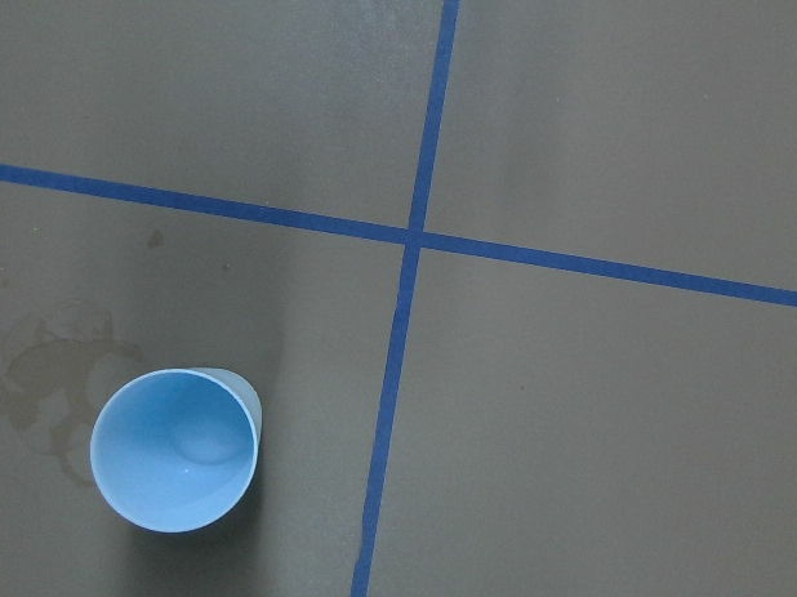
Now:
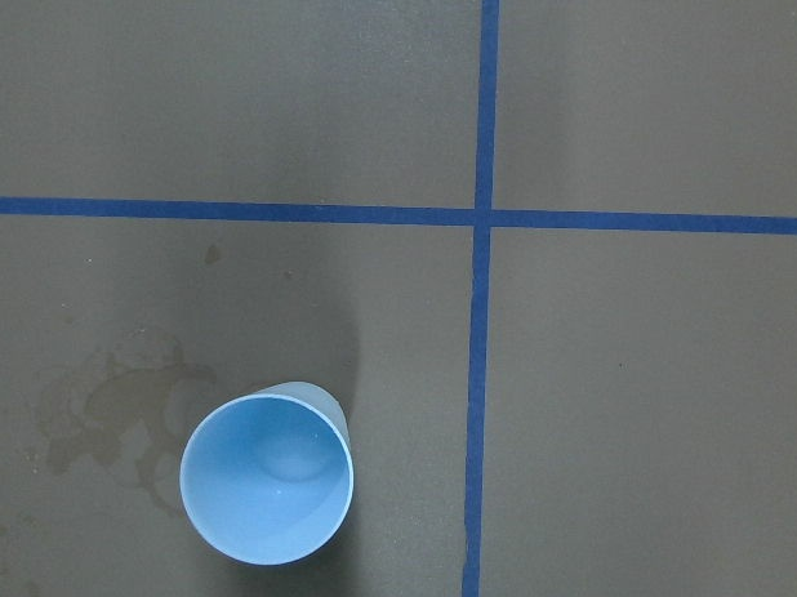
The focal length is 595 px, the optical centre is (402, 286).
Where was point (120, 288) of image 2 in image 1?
[61, 259]
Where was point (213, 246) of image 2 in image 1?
[157, 231]
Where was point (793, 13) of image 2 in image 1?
[706, 96]
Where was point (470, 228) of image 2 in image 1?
[401, 246]
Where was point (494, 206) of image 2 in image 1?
[425, 229]
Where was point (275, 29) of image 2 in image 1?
[244, 40]
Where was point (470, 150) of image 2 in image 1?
[409, 175]
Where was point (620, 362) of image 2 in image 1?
[523, 386]
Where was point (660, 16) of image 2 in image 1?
[592, 81]
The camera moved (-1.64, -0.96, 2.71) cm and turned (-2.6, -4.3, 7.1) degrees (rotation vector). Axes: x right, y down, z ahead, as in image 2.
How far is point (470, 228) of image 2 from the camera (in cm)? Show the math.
Same point in image 1: (401, 246)
Lens distortion: small
Without the rotation = (401, 246) rotated by (2.6, 4.3, -7.1) degrees = (439, 216)
Disparity in x = 439 - 470 = -31 px
Pixels from centre = 439 - 402 = 37 px
Depth = (focal length * move right - pixels from centre * move ahead) / disparity = (595 * (-1.64) - 37 * 2.71) / (-31) = (-975.8 - 100.27) / (-31) = -1076.07 / (-31) = 34.7 cm
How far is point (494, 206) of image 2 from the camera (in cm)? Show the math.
Same point in image 1: (425, 229)
Lens distortion: small
Without the rotation = (425, 229) rotated by (2.6, 4.3, -7.1) degrees = (461, 196)
Disparity in x = 461 - 494 = -33 px
Pixels from centre = 461 - 402 = 59 px
Depth = (focal length * move right - pixels from centre * move ahead) / disparity = (595 * (-1.64) - 59 * 2.71) / (-33) = (-975.8 - 159.89) / (-33) = -1135.69 / (-33) = 34.4 cm
